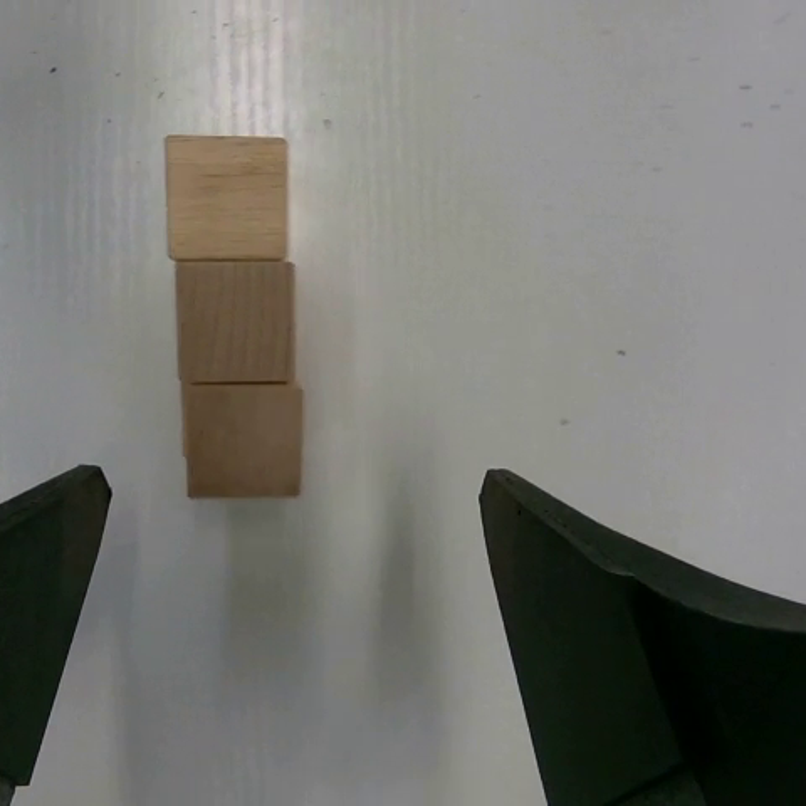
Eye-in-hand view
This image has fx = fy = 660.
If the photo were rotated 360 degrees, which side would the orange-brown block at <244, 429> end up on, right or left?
left

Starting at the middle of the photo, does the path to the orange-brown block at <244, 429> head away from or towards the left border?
towards

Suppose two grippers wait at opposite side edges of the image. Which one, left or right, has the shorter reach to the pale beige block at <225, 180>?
left

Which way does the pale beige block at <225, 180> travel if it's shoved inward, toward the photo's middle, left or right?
right

